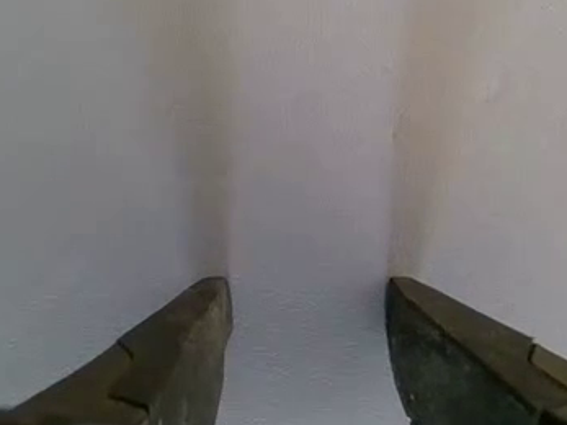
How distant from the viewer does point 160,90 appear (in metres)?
0.091

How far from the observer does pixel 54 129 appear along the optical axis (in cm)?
9.1

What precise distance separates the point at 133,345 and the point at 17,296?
0.029 metres

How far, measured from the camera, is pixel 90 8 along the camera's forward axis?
89mm

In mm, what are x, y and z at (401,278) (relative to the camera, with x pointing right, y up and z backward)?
(22, -13, -102)

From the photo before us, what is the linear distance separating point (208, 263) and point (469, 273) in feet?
0.157

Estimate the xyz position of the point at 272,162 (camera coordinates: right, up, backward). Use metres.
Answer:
(-0.002, 0.009, -0.094)

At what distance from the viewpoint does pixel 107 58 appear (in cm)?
9.0

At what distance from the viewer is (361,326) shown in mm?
99

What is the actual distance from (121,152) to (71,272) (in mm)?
22

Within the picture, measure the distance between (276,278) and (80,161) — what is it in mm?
41

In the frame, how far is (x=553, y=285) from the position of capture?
10.1 cm

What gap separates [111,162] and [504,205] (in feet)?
0.231

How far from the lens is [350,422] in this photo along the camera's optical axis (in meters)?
0.101

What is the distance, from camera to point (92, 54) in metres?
0.090

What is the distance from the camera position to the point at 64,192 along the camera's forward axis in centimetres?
9.1

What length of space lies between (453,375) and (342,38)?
0.057 m

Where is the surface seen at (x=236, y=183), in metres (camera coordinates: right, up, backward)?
(-0.009, 0.005, -0.094)
